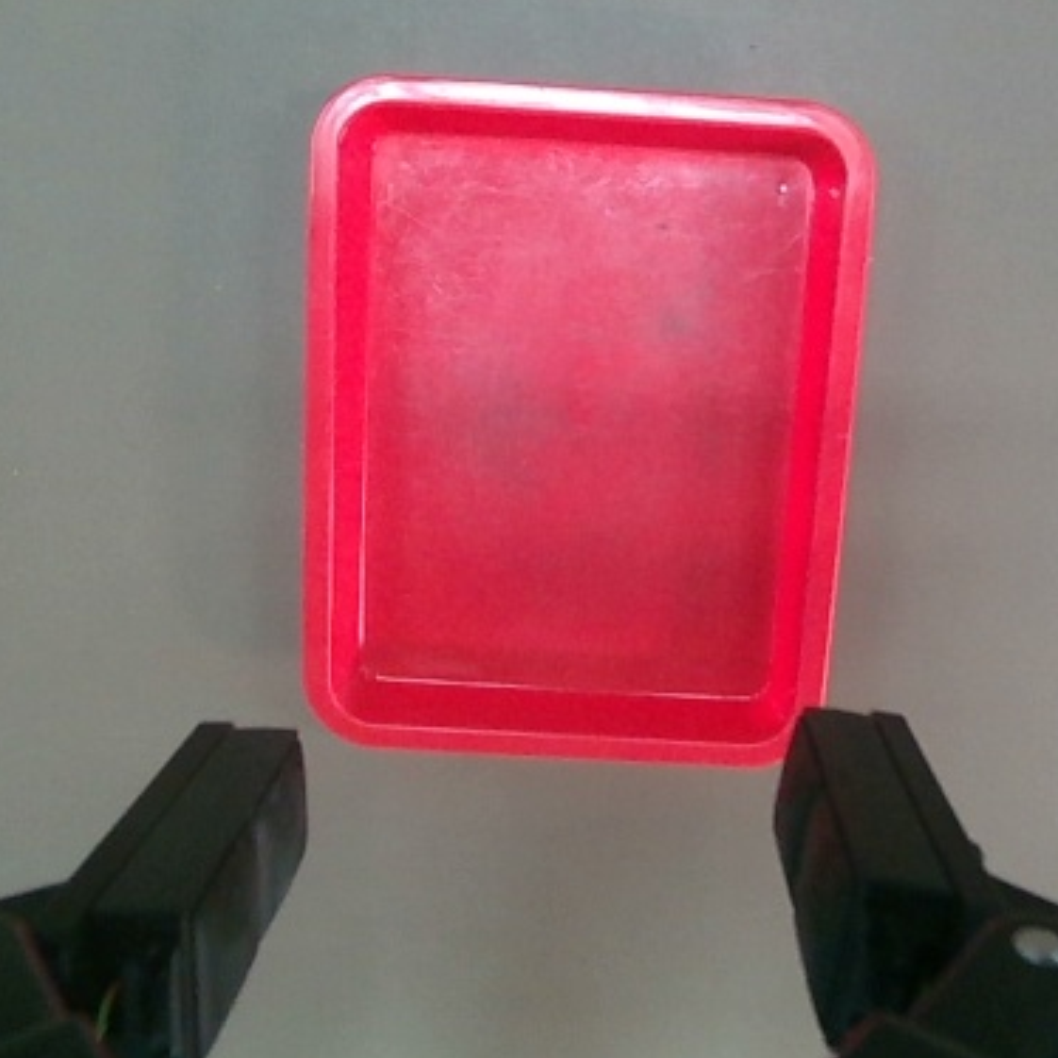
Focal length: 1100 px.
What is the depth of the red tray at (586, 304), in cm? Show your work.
Physical span ≈ 33.0 cm
Opposite edges: (561, 752), (596, 91)
Span in the image = √((596 - 561)² + (752 - 91)²) = 662 px
Depth = focal length · physical span / span in the image = 1100 · 33.0 / 662 = 54.8 cm
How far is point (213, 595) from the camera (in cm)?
57.6
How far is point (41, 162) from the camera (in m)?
0.54
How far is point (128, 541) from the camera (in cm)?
57.1
